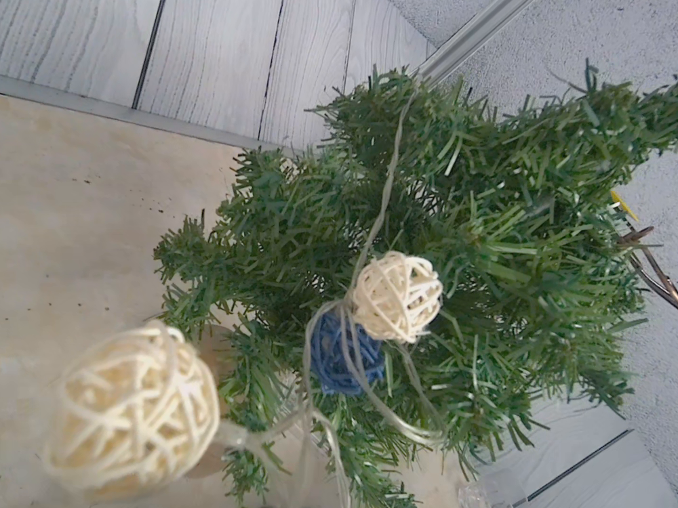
Query: Checking: how far is pixel (177,134) from my camera right now?
Result: Approx. 55.8 cm.
Query: Straight-line distance, pixel (177,134) to pixel (660,2)?
Result: Approx. 65.2 cm.
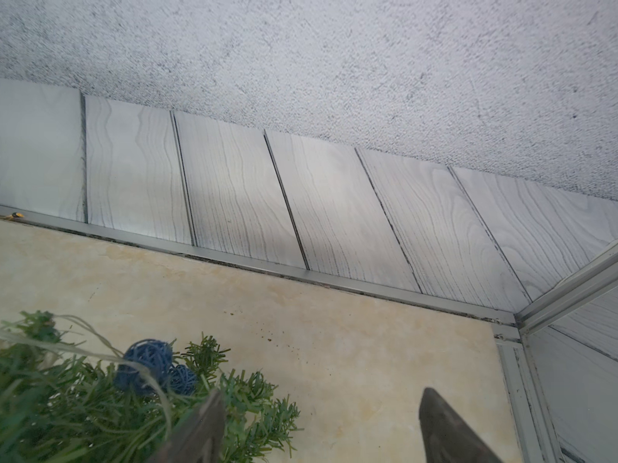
Query: Checking: how far is pixel (38,289) from my camera right now?
Result: Approx. 44.8 cm.
Query: Straight-line distance, pixel (448,146) to pixel (319,423)?
Result: Approx. 37.9 cm.
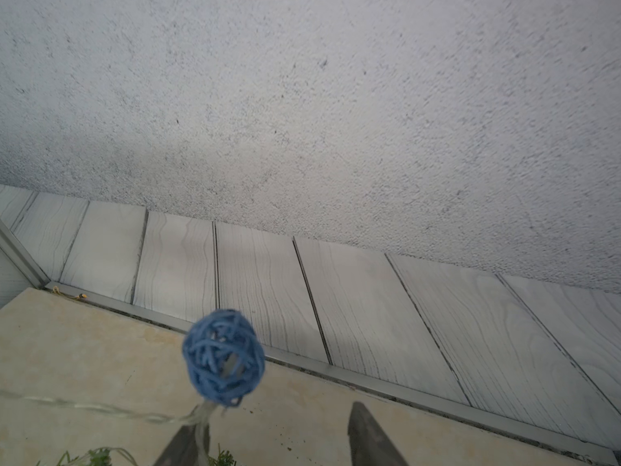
Query: Checking: how far is pixel (219,164) from my camera right now?
Result: Approx. 35.2 cm.
Query: Straight-line distance, pixel (365,111) to pixel (163,95)?
Result: Approx. 22.9 cm.
